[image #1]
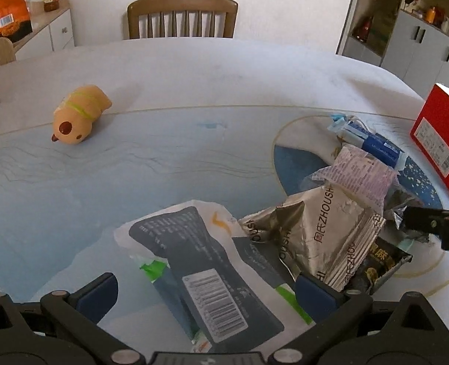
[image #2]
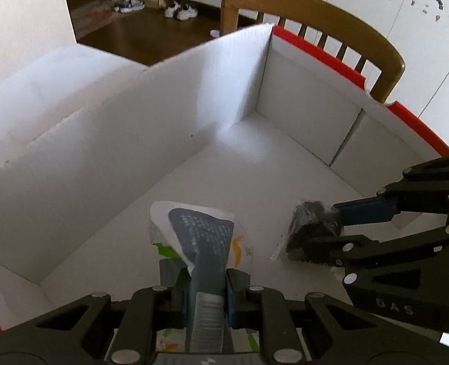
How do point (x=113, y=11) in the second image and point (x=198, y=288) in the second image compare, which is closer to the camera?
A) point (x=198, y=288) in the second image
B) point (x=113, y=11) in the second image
A
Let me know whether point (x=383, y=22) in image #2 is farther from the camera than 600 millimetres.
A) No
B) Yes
B
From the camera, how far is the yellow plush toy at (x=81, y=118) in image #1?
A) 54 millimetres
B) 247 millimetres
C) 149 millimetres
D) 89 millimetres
B
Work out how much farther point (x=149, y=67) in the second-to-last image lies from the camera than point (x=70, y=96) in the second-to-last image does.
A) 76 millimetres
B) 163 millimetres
B
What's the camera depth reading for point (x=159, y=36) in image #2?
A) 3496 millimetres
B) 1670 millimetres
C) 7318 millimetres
B
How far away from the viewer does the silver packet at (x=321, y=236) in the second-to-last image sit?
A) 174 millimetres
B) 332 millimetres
A
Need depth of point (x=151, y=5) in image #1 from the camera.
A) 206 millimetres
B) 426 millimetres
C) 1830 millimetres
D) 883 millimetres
D
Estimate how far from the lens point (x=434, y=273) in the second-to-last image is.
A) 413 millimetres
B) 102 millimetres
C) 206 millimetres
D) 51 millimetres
C
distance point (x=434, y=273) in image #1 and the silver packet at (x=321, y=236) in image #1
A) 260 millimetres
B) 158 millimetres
B
